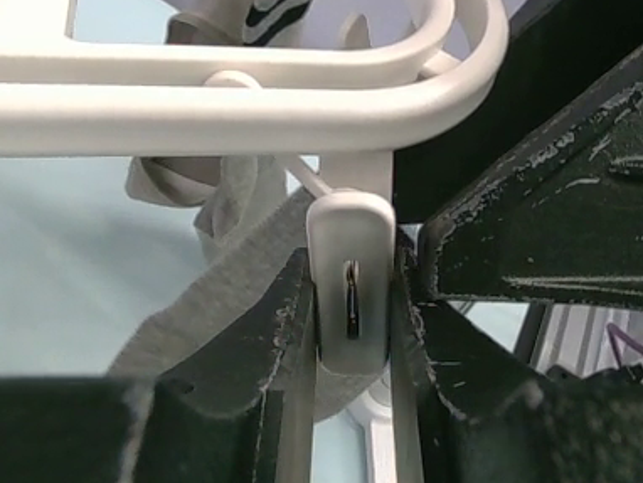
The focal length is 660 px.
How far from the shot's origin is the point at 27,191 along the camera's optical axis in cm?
57.5

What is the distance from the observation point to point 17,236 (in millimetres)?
547

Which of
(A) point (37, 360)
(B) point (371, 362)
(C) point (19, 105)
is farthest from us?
(A) point (37, 360)

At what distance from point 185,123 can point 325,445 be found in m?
0.468

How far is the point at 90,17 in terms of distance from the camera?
73.8 centimetres

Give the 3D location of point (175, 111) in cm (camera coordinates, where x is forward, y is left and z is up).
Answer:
(9.9, 2.2, 2.0)

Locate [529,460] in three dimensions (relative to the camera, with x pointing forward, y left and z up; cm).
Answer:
(3.5, -1.1, -1.1)

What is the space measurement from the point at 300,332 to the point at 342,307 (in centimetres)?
2.7

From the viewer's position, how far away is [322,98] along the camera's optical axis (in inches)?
4.08

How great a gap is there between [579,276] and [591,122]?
0.026 meters

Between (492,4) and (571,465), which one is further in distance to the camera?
(492,4)

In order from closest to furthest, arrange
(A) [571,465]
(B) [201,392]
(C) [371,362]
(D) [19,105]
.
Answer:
(A) [571,465], (B) [201,392], (D) [19,105], (C) [371,362]

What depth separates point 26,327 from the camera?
0.507m

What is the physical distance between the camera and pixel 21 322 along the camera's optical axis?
507 millimetres

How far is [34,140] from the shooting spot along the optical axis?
98mm

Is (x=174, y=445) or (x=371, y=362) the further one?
(x=371, y=362)

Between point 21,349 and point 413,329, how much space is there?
464 mm

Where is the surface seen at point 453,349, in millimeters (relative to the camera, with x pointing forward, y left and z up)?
(88, -18, -14)

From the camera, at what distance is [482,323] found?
0.662 m

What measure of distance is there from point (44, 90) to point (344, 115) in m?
0.045

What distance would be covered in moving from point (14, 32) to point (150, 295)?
18.43 inches

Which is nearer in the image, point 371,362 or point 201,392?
point 201,392

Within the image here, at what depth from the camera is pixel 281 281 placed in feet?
0.399
